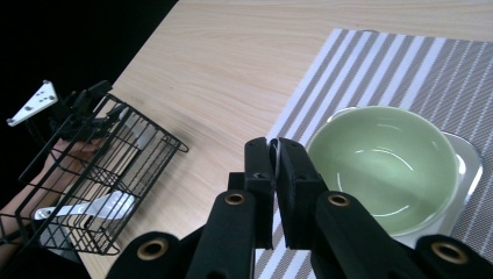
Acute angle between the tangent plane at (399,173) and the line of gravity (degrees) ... 77
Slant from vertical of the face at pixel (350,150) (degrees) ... 30
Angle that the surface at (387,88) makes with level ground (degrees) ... 1
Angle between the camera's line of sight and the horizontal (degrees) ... 52
